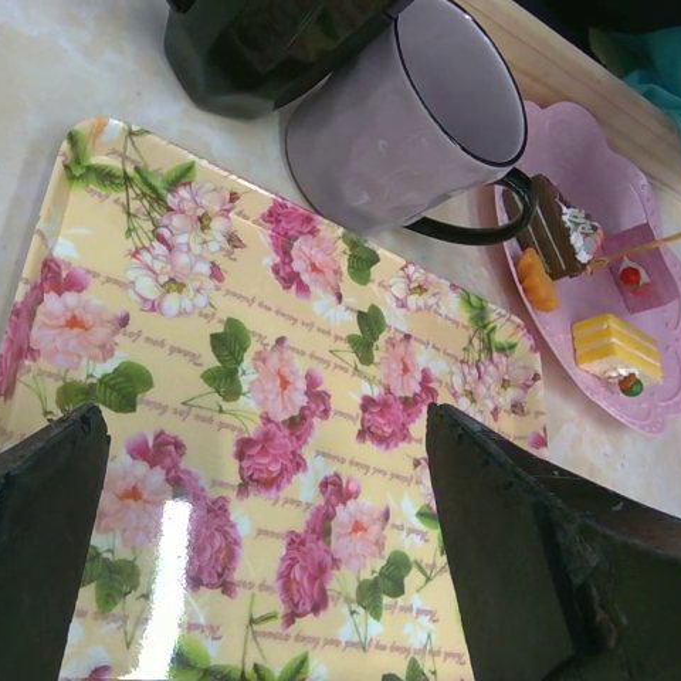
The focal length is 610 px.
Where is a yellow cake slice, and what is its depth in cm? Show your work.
Position in the image: (616, 348)
Opposite edges: (614, 378), (620, 319)
Span in pixels = √((620 - 614)² + (378 - 319)²) = 59 px
Actual span ≈ 4.0 cm
Distance = focal length × actual span / span in pixels = 610 × 4.0 / 59 = 41.4 cm
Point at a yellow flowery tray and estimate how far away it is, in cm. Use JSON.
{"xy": [266, 346], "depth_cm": 27.5}
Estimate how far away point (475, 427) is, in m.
0.123
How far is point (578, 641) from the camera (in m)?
0.076
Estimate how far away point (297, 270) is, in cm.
30.0
